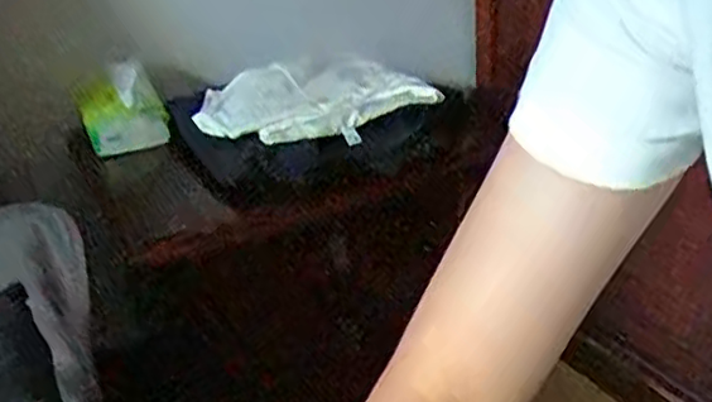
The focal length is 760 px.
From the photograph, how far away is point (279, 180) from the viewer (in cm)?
87.2

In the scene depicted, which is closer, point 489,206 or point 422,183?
point 489,206

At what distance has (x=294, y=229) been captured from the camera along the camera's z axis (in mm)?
882

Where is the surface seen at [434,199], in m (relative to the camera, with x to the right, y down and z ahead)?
(0.105, -0.003, 1.010)

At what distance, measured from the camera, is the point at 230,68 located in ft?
3.510

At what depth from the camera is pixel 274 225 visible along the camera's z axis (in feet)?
2.835

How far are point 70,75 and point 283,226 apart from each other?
0.990 feet

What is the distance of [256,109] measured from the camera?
38.71 inches

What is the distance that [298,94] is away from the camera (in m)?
1.022

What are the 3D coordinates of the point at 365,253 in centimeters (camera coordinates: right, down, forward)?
(1.2, 6.6, 95.5)

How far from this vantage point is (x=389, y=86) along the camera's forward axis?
991 millimetres

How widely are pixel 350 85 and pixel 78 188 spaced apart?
0.380 metres

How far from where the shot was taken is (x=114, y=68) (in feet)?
3.179

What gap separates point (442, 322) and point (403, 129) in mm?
645

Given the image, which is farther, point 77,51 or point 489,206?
point 77,51

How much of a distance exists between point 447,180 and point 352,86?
7.07 inches

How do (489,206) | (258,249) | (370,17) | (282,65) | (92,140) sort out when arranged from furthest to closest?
(370,17)
(282,65)
(92,140)
(258,249)
(489,206)

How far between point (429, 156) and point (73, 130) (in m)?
0.444

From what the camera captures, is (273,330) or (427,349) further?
(273,330)

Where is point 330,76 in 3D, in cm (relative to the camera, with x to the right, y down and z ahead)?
(-3.6, -17.3, 105.5)

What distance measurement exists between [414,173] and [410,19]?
474 millimetres

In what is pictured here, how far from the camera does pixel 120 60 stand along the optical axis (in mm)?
981

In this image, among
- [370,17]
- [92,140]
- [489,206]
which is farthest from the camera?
[370,17]
